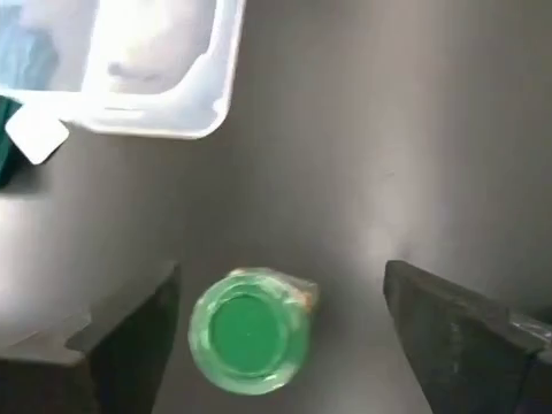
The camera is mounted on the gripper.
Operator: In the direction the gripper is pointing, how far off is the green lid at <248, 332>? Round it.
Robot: 2 cm.
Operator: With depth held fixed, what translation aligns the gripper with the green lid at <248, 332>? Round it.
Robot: 1 cm to the left, then 3 cm down.
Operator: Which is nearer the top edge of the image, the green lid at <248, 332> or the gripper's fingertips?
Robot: The gripper's fingertips.
